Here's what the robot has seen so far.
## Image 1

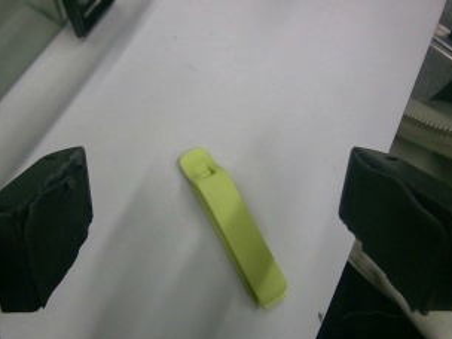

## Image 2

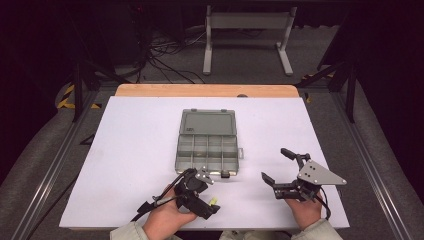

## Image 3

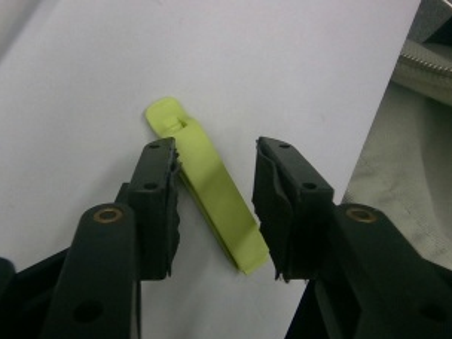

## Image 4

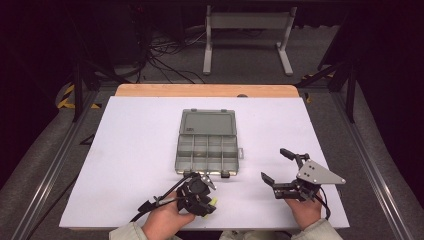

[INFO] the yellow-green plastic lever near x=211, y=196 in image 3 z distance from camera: 11.1 cm
